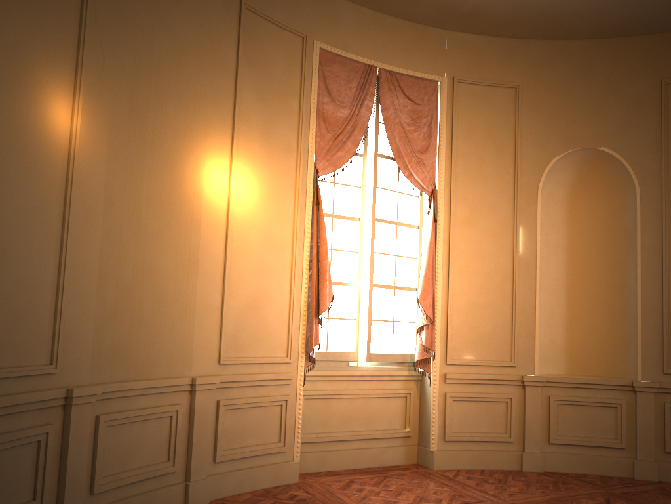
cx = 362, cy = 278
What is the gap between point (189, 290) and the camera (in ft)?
13.4

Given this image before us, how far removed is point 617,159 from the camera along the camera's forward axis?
5708 millimetres

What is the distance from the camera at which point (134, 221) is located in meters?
3.65

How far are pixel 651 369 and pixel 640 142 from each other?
7.17 ft

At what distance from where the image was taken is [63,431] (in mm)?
3142

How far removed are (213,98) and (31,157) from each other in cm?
167

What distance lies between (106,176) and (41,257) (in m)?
0.68

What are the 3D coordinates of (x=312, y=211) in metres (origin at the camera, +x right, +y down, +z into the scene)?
(-0.43, -0.58, 5.04)

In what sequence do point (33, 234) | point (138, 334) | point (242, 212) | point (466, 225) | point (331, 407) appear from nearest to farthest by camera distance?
1. point (33, 234)
2. point (138, 334)
3. point (242, 212)
4. point (331, 407)
5. point (466, 225)

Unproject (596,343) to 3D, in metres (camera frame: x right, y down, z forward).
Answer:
(2.40, 0.66, 5.96)

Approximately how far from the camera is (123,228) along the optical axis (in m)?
3.57

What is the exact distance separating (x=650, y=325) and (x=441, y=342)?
1.97 meters

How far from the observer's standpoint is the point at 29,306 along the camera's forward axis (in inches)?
114

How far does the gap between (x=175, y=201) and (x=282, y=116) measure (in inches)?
52.3

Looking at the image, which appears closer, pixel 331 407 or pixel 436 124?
pixel 331 407

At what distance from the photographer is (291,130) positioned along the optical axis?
4.88 m

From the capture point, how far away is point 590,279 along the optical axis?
605 cm

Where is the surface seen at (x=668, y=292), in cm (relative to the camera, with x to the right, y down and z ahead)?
(287, 13, 544)

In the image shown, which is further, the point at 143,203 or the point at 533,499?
the point at 533,499

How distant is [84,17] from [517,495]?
4.44 m

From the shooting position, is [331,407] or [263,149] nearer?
[263,149]

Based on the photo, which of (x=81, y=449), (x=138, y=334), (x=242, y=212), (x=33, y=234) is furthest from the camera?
(x=242, y=212)

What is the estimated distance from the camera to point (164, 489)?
3.83m
